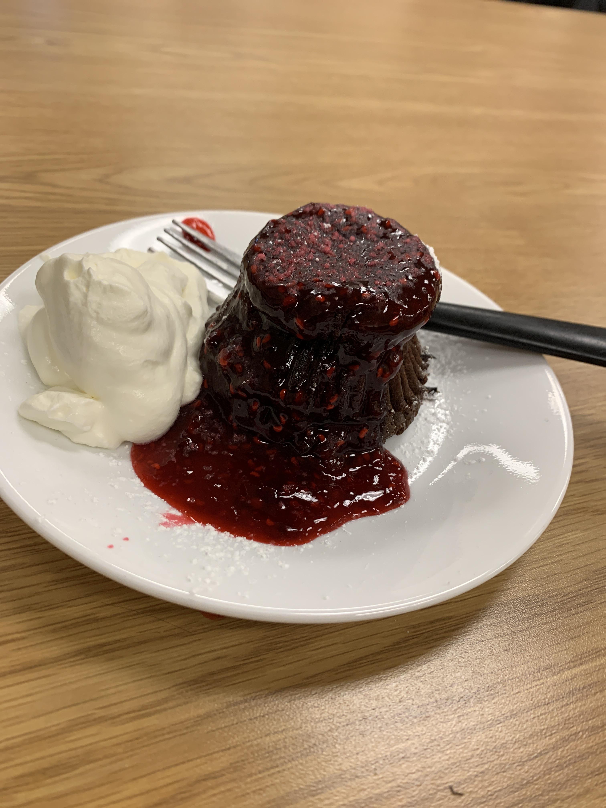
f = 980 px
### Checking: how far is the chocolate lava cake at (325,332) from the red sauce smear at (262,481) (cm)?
4.5 cm

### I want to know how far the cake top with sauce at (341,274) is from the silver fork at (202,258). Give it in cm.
7.6 cm

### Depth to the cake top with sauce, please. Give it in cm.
26.9 cm

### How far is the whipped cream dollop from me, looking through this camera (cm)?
26.1 cm

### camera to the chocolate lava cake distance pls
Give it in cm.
26.8 cm

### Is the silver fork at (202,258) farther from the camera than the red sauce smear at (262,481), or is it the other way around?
The silver fork

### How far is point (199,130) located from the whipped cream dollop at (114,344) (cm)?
20.5 cm

